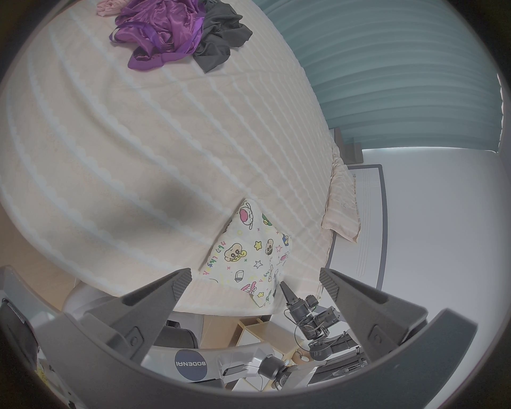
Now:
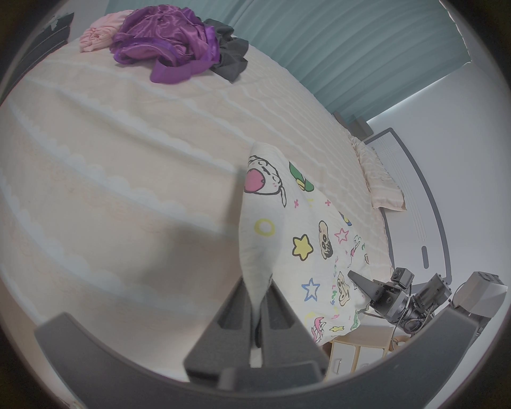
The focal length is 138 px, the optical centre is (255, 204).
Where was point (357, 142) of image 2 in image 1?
[339, 163]
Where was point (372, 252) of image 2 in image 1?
[293, 264]
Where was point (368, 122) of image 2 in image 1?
[363, 151]
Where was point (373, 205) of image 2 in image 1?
[323, 225]
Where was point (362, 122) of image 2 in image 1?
[358, 148]
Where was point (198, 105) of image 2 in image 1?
[153, 96]
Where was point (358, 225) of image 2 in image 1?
[285, 236]
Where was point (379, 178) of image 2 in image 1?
[342, 204]
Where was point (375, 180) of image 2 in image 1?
[336, 204]
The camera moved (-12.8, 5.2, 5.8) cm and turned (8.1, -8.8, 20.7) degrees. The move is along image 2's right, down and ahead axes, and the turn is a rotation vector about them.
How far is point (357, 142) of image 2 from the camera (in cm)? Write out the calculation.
In image 1: (339, 163)
Lens distortion: too large to triangulate
Depth by eye ≈ 91.6 cm
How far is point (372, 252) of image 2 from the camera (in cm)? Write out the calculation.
In image 1: (293, 264)
Lens distortion: too large to triangulate
Depth by eye ≈ 43.5 cm
